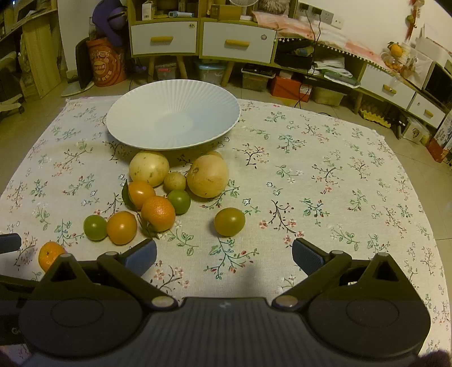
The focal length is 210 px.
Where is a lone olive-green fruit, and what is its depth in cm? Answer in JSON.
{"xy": [229, 222], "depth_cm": 20.8}
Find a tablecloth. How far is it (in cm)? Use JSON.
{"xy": [325, 183], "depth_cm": 27.8}
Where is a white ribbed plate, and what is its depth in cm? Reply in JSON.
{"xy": [172, 121], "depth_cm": 33.4}
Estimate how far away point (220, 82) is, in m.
1.11
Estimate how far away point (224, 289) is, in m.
0.19
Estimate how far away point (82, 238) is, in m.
0.20
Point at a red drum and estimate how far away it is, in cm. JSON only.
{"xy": [106, 63], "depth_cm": 96.5}
